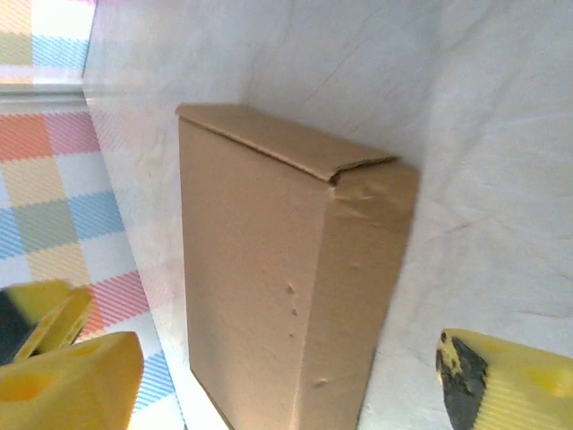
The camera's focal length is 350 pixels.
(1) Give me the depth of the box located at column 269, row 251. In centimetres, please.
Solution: 20.8
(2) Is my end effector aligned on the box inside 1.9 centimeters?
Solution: Nope
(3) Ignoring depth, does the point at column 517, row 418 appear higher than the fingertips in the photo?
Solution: Nope
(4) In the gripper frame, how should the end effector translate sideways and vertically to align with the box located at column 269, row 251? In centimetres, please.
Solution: left: 1.0; down: 3.8
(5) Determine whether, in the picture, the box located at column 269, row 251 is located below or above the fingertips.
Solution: Above
